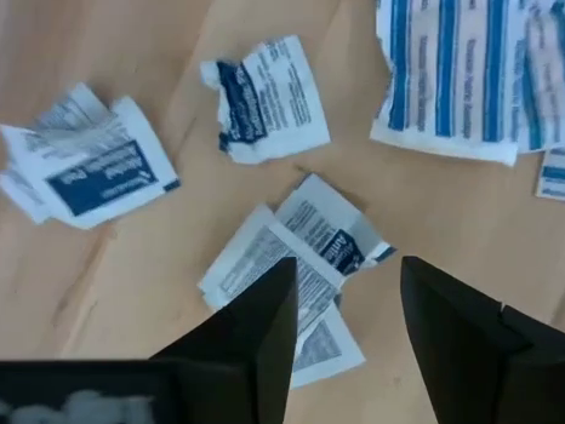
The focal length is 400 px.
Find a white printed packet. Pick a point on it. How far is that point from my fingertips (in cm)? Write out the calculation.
Where the fingertips would meet: pixel (358, 278), depth: about 10.9 cm
White printed packet: pixel (269, 109), depth: about 15.2 cm
Forward = object depth - fingertip depth = 15.2 - 10.9 = 4.3 cm
Right of the fingertips: about -3.0 cm
Down from the fingertips: about -5.8 cm
Total distance = sqrt(forward^2 + right^2 + down^2) = sqrt(4.3^2 + (-3.0)^2 + (-5.8)^2) = 7.8 cm
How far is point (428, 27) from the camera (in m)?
0.15
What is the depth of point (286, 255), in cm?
15.1
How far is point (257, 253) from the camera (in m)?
0.15
